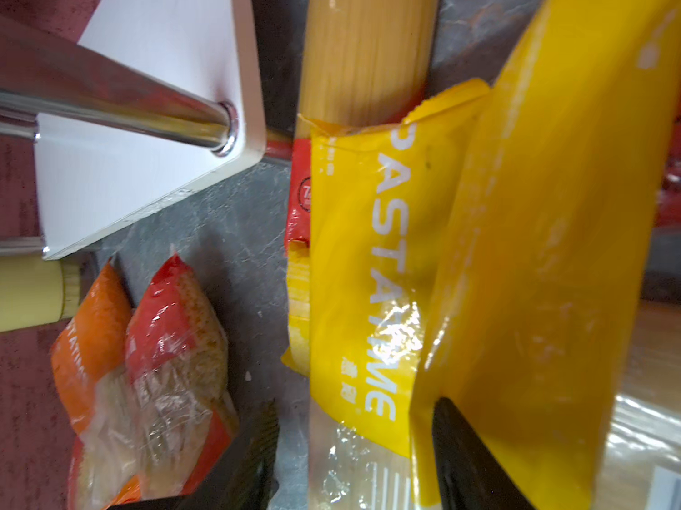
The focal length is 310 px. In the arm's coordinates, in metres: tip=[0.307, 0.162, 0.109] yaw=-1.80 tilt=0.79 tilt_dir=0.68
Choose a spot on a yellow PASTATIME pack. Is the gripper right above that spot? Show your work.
Yellow PASTATIME pack: at (387, 171)
Where the gripper would land: (414, 368)
Offset right in the picture: about -0.005 m
Offset up in the picture: about 0.078 m
Picture right, in the arm's axes = (cos(yaw), sin(yaw)) = (cos(-1.80), sin(-1.80)) = (-0.227, -0.974)
Picture up, in the arm's axes = (-sin(yaw), cos(yaw)) = (0.974, -0.227)
Move = offset right * picture right + offset up * picture up = -0.005 * (-0.227, -0.974) + 0.078 * (0.974, -0.227) = (0.077, -0.013) m
Goal = tip + move = (0.307, 0.162) + (0.077, -0.013) = (0.384, 0.149) m
Distance to move = sqrt(0.077^2 + (-0.013)^2) = 0.078 m
Lined up (within 0.02 m)? 0.078 >= 0.02, so no
